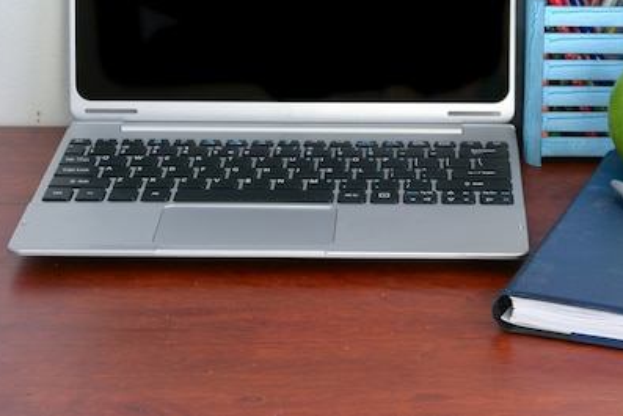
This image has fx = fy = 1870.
| the laptop keyboard depth estimate | 104.7 centimeters. |
| the pencil holder at (576,74) depth estimate | 108.7 centimeters. |
| the laptop at (286,46) depth estimate | 111.2 centimeters. |
| pixel (595,283) depth estimate | 91.9 centimeters. |
